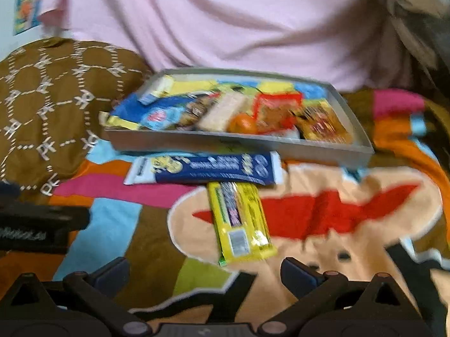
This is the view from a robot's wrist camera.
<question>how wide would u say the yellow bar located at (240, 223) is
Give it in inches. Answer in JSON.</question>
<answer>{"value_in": 2}</answer>
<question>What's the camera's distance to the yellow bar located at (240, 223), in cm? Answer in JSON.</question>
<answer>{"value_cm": 23}</answer>
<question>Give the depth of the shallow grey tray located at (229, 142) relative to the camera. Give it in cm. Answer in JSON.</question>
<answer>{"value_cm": 27}</answer>
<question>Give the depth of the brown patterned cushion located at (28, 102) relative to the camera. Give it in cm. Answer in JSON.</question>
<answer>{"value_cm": 30}</answer>
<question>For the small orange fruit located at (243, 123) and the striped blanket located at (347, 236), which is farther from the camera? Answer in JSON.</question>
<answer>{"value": "small orange fruit"}</answer>
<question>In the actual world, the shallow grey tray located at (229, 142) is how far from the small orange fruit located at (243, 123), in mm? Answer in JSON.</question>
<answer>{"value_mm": 31}</answer>
